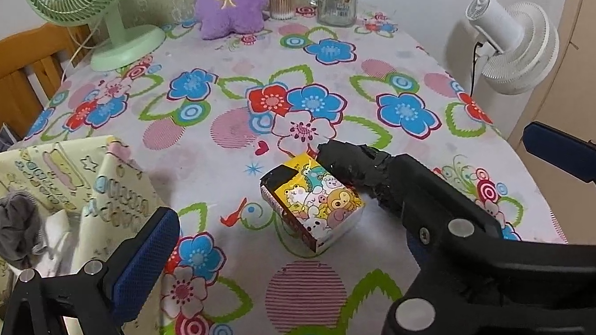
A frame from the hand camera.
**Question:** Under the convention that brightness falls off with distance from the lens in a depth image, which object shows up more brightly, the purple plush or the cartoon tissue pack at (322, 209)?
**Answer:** The cartoon tissue pack

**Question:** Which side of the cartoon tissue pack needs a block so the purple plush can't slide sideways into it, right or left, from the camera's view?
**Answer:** Left

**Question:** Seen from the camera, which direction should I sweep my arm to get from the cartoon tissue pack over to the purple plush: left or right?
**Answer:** Left

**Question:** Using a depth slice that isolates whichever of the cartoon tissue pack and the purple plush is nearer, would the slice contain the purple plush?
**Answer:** No

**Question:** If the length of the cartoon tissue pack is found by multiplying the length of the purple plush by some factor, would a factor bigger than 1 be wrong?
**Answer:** Yes

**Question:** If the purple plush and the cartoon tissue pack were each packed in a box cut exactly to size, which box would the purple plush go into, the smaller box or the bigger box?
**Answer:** The bigger box

